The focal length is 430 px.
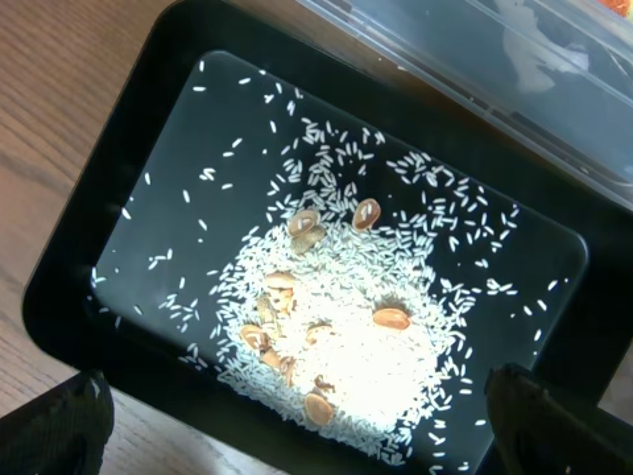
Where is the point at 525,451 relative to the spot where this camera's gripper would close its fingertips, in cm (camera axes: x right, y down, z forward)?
(4.2, 0.3, -1.9)

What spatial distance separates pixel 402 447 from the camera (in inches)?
9.70

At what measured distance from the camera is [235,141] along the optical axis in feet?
0.771

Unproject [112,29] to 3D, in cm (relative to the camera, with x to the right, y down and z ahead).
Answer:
(-11.4, -11.6, 23.3)

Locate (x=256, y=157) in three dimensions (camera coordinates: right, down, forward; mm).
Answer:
(-33, -44, 236)

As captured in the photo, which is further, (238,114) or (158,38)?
(238,114)

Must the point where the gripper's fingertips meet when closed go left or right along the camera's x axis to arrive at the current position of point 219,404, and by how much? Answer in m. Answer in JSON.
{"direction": "left", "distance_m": 0.047}

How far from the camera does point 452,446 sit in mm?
248

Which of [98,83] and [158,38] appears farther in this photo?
[98,83]

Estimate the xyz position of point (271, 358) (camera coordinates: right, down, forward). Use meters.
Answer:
(-0.026, 0.067, 0.238)

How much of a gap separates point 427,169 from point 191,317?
0.509ft

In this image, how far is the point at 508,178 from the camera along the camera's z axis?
0.777ft

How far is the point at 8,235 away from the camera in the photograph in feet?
0.766

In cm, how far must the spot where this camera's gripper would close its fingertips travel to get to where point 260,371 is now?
15.2

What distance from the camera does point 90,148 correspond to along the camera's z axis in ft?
0.769

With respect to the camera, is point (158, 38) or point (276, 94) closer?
point (158, 38)

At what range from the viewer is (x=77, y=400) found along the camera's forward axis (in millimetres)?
82

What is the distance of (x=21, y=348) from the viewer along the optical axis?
236mm

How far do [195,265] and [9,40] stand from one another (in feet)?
0.539

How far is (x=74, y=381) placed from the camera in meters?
0.083

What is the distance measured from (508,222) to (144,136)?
0.206 meters

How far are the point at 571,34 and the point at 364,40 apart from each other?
10.6cm

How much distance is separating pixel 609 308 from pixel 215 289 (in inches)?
8.21

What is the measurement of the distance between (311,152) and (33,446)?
0.192 m

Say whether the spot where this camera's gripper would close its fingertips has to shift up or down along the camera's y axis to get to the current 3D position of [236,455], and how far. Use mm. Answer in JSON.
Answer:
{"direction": "down", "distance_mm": 93}
